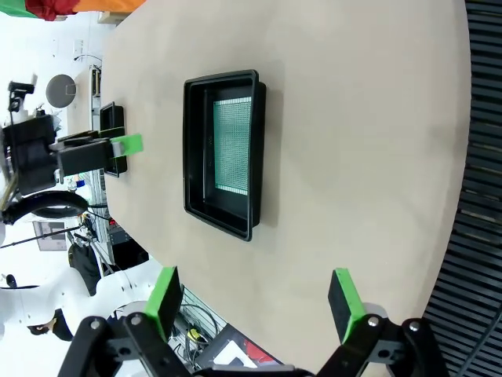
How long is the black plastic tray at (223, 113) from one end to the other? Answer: About 7.5in.
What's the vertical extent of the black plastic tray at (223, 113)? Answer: About 1.2in.
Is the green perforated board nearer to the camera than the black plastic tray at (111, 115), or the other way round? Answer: The green perforated board.
